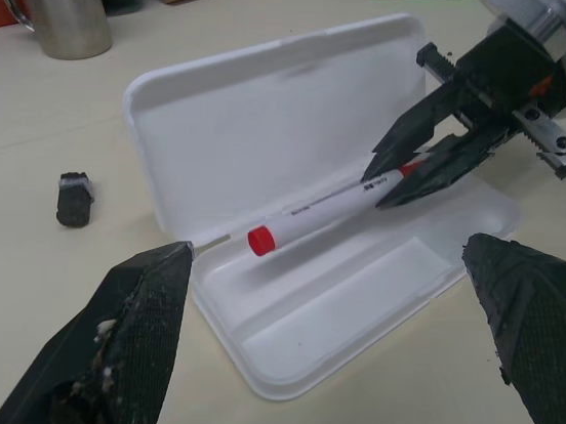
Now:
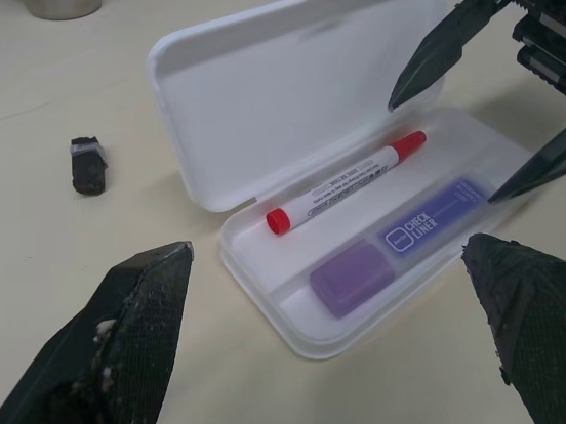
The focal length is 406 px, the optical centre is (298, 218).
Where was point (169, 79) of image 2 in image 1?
[145, 114]
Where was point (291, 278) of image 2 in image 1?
[259, 315]
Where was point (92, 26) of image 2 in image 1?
[99, 65]
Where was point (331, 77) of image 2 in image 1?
[310, 118]
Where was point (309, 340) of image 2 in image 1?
[269, 381]
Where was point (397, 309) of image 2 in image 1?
[365, 353]
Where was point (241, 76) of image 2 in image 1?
[217, 115]
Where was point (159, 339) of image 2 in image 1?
on the gripper
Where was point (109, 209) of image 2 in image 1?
[88, 239]
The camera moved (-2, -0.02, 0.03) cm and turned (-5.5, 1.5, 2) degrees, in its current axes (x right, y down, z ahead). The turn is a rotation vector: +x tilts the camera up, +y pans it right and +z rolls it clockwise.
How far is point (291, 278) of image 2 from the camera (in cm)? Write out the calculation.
Match in image 1: (259, 315)
Lens distortion: small
Without the rotation = (259, 315) rotated by (5.5, -1.5, -2) degrees = (252, 276)
Parallax in x = 252 − 291 = -39 px
Pixels from centre = 252 − 298 = -46 px
Depth = (focal length × move right − pixels from centre × move ahead) / parallax = (406 × (-2) − (-46) × 0.03) / (-39) = (-812 − (-1.38)) / (-39) = -810.62 / (-39) = 20.8 cm
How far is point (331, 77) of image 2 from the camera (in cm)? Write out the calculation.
Match in image 1: (310, 118)
Lens distortion: small
Without the rotation = (310, 118) rotated by (5.5, -1.5, -2) degrees = (295, 75)
Parallax in x = 295 − 331 = -36 px
Pixels from centre = 295 − 298 = -3 px
Depth = (focal length × move right − pixels from centre × move ahead) / parallax = (406 × (-2) − (-3) × 0.03) / (-36) = (-812 − (-0.09)) / (-36) = -811.91 / (-36) = 22.6 cm
